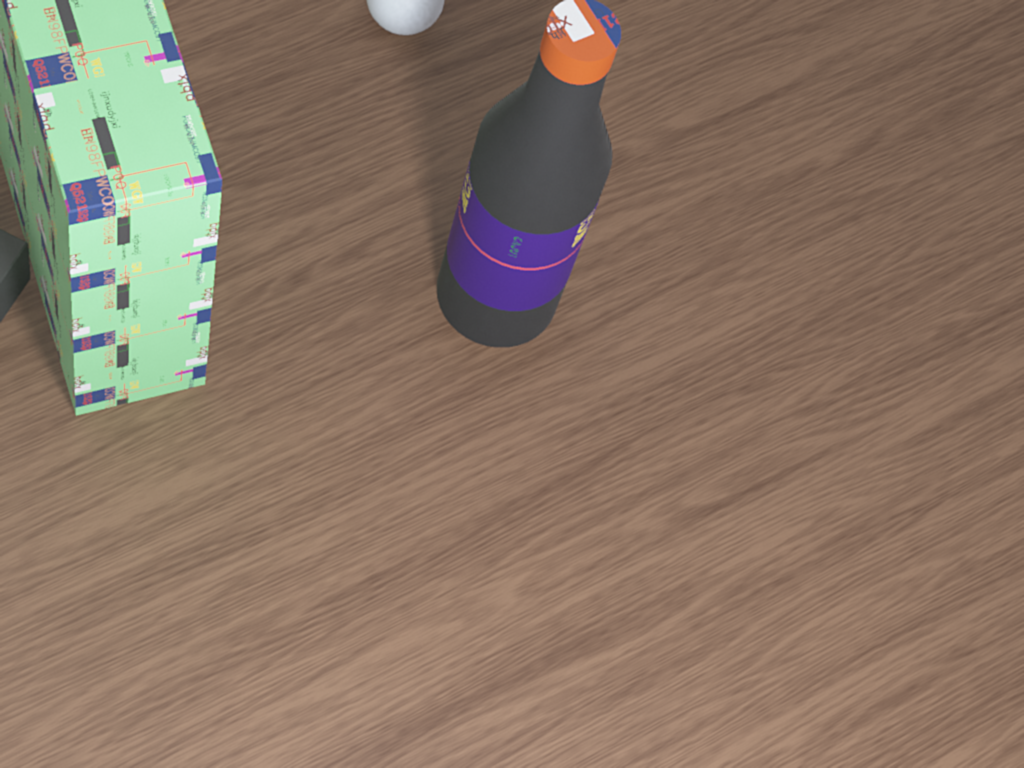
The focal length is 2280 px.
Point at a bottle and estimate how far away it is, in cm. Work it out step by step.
Position in the image: (532, 185)
Endpoints: (473, 151), (600, 193)
Apparent size = √((600 − 473)² + (193 − 151)²) = 134 px
Real size ≈ 5.8 cm
Depth = focal length × real size ÷ apparent size = 2280 × 5.8 ÷ 134 = 98.7 cm
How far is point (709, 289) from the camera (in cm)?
113.5
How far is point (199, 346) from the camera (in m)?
1.030
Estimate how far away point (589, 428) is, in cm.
109.3
